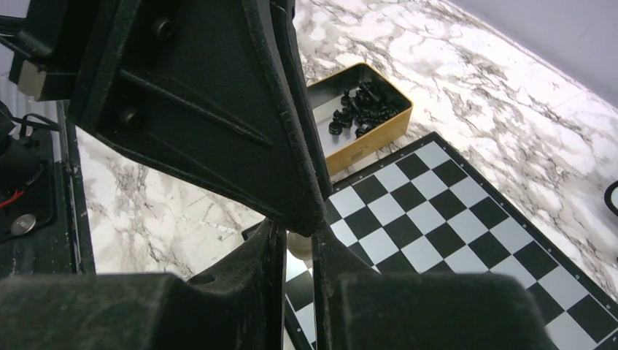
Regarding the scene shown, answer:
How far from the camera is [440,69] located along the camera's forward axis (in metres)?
0.511

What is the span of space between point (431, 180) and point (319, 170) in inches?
11.13

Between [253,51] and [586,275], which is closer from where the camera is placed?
[253,51]

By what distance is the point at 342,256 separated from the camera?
0.090 m

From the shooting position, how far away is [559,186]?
381 millimetres

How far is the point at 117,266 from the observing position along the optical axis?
372 millimetres

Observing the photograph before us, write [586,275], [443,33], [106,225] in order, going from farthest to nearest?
1. [443,33]
2. [106,225]
3. [586,275]

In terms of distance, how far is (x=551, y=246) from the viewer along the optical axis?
32.5 centimetres

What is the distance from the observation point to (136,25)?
8.5 cm

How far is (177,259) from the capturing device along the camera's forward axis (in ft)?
1.215

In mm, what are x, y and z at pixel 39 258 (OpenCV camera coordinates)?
(-330, 102, 384)

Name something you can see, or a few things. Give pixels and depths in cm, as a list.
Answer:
- gold tray (367,142): 39.9 cm

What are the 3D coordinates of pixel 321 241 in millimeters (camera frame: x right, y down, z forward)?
(4, 22, 103)

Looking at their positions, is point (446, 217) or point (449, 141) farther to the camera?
point (449, 141)

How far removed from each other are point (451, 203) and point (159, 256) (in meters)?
0.348

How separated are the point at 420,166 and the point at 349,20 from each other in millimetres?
365

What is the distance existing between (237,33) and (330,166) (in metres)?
0.305

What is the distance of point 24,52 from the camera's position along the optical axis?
0.275 ft
